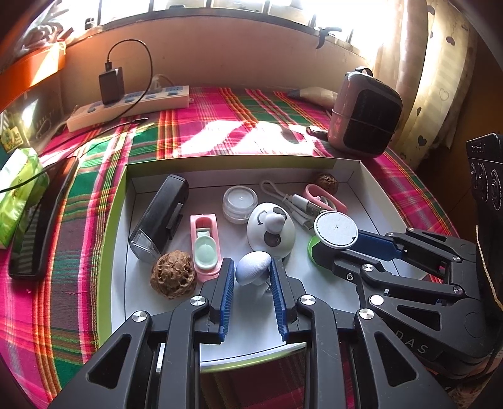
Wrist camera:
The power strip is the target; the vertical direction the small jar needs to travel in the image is up.
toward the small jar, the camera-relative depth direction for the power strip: closer
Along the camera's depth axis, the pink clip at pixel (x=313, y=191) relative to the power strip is closer.
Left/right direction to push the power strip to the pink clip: right.
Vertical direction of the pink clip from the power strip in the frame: down
